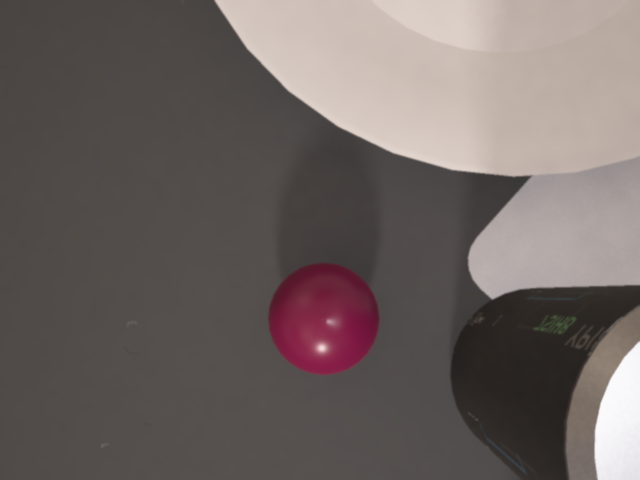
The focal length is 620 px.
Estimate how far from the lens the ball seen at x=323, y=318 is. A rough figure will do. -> About 21cm.
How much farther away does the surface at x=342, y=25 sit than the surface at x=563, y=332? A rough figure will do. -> About 10cm.
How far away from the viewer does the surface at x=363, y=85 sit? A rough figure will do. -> About 24cm.
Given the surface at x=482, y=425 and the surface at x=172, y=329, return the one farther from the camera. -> The surface at x=172, y=329.
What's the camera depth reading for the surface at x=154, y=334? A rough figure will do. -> About 24cm.
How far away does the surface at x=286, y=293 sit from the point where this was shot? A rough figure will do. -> About 21cm.
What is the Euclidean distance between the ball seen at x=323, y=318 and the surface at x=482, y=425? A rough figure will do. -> About 6cm.
